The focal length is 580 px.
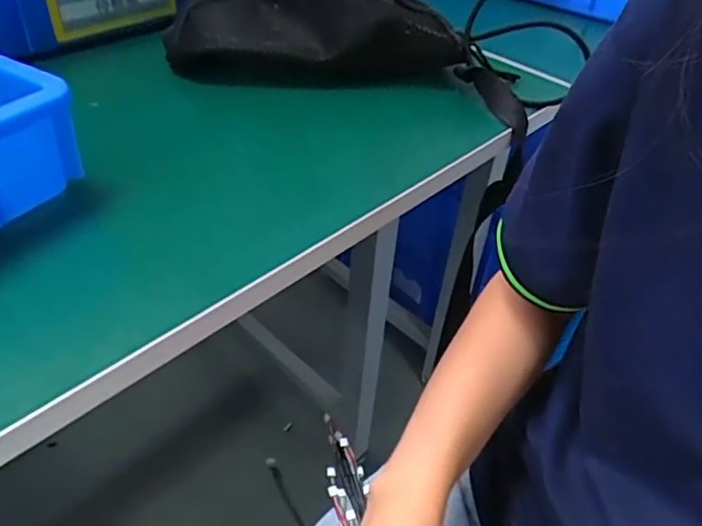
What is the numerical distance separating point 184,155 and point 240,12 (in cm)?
16.3

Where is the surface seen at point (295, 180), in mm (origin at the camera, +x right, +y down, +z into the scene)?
(-66, -99, 692)

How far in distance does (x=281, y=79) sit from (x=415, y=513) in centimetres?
43.8

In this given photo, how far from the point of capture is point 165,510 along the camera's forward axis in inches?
42.13

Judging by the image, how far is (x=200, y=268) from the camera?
761mm

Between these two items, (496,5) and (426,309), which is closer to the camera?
(496,5)

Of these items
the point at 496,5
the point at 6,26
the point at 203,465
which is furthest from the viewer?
the point at 203,465

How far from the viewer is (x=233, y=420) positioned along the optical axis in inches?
44.67

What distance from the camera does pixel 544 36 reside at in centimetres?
62.8

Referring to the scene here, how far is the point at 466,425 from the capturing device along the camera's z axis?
353mm

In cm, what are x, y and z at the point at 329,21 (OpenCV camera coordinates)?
(-2.0, -22.0, 52.4)

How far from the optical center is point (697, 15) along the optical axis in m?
0.226

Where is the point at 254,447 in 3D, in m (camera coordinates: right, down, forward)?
(-0.189, 0.362, 1.151)

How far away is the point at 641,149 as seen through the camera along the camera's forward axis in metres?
0.252

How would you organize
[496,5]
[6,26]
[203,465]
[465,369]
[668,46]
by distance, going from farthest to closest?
[203,465]
[496,5]
[6,26]
[465,369]
[668,46]

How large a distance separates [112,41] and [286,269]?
39.1cm

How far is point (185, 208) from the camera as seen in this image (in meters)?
0.703

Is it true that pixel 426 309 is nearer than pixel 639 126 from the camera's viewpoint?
No

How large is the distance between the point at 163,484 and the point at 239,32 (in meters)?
0.846

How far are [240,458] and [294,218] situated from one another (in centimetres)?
60.3

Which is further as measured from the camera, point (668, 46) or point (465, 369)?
point (465, 369)

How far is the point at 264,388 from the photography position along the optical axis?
1145 millimetres

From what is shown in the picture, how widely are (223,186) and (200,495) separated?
68.5cm
